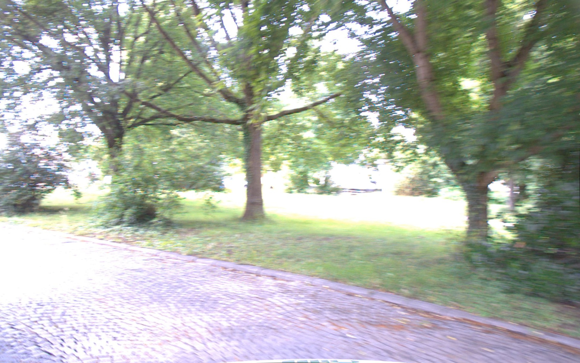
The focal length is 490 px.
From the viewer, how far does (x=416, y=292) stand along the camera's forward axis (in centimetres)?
619

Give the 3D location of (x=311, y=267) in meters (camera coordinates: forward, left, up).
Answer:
(7.58, -0.26, -1.32)

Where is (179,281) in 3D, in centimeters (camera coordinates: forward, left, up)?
(704, 166, -141)

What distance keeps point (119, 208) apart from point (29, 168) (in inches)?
171

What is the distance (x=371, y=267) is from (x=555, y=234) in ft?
7.62

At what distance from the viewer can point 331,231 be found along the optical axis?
42.1 feet

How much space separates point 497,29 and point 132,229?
980cm

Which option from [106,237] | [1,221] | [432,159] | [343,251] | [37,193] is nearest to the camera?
[432,159]

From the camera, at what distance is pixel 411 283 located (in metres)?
6.48

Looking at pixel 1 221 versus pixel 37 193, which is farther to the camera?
pixel 37 193

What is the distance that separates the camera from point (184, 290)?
6.39 m

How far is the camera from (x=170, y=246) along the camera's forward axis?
9.92 metres

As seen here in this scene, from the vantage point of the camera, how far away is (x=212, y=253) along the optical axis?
8.96 meters

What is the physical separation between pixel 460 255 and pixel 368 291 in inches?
89.2

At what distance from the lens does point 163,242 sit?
33.9 feet

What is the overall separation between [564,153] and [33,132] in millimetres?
14725

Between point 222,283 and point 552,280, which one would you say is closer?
point 552,280

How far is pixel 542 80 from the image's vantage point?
5.76 metres

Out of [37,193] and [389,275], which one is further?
[37,193]

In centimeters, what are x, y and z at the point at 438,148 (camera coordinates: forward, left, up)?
(638, -189, 38)

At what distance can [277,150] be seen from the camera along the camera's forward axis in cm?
2013

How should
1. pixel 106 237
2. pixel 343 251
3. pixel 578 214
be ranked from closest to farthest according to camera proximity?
pixel 578 214, pixel 343 251, pixel 106 237

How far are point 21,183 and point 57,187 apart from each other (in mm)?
1034
